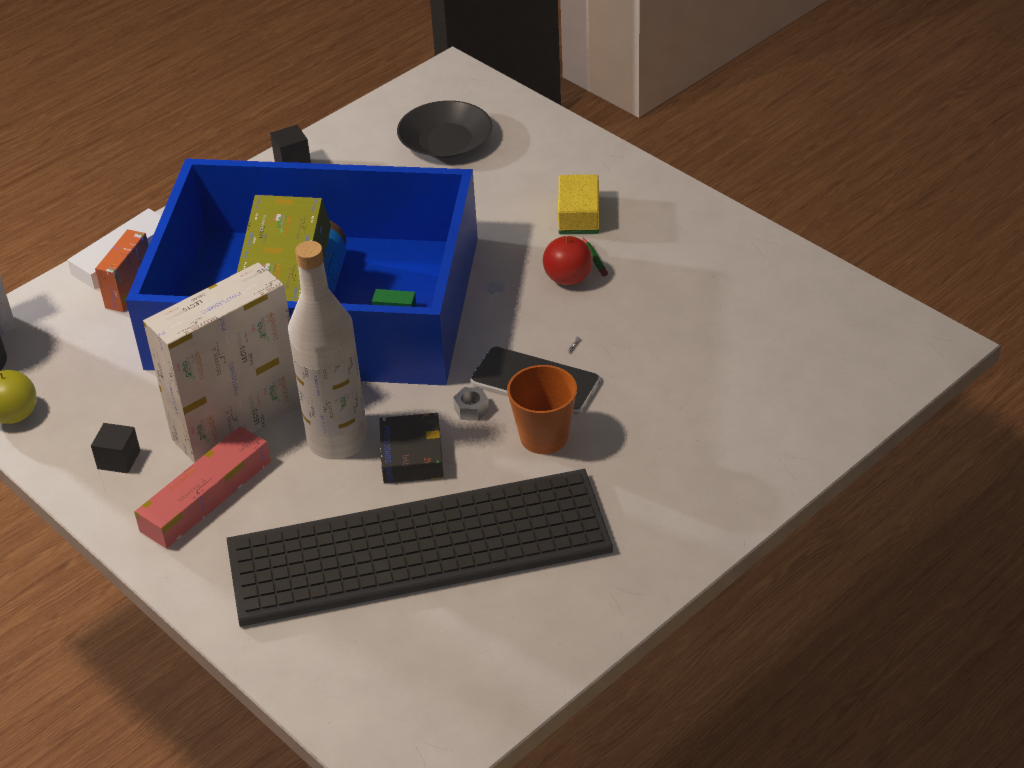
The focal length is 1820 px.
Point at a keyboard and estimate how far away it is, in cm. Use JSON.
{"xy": [415, 546], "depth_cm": 209.9}
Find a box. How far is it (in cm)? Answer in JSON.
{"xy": [410, 448], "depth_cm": 219.9}
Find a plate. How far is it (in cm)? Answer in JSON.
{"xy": [444, 128], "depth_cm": 272.6}
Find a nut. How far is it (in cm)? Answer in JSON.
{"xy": [468, 398], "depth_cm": 228.8}
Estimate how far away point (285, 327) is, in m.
2.210
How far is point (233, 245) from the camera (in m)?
2.544
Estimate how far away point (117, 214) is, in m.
3.731
